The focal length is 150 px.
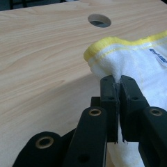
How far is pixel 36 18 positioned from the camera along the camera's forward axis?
294 millimetres

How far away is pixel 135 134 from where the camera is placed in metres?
0.075

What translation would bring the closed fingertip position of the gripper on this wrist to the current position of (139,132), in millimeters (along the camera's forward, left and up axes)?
(-40, -4, -17)

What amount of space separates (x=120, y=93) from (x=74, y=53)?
0.568ft

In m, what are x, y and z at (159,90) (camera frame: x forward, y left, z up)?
(0.114, -0.061, -0.005)

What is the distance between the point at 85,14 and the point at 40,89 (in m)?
0.205

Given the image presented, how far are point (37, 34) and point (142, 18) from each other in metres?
0.242

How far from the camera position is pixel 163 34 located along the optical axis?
0.451 feet

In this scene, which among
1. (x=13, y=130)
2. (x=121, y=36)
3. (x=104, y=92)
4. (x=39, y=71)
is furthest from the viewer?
(x=121, y=36)

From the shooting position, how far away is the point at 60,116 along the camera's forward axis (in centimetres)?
18.5

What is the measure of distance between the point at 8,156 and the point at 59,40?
0.607ft

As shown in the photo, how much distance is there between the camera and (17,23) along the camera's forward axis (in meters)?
0.278

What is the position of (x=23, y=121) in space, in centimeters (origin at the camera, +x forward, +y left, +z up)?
(17.8, 6.6, -4.2)

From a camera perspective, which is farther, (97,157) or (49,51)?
(49,51)

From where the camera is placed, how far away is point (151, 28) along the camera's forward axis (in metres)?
0.325

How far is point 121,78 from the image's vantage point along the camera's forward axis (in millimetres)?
94

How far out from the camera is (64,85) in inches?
8.30

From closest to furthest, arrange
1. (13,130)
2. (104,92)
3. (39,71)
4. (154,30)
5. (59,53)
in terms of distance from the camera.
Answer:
(104,92)
(13,130)
(39,71)
(59,53)
(154,30)

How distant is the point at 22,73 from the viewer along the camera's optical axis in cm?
21.7

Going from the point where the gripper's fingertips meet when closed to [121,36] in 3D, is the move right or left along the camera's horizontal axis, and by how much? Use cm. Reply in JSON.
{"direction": "right", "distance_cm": 5.2}

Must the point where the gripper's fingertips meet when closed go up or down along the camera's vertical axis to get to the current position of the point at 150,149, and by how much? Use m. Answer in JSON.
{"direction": "down", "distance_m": 0.021}

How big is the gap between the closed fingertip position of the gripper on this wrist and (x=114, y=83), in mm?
22

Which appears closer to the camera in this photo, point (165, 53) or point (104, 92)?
point (104, 92)

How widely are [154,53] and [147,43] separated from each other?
0.011 m

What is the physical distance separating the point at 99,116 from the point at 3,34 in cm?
25.1

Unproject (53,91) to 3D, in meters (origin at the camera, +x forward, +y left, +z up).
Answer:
(0.204, 0.039, -0.010)

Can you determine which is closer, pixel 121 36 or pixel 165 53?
pixel 165 53
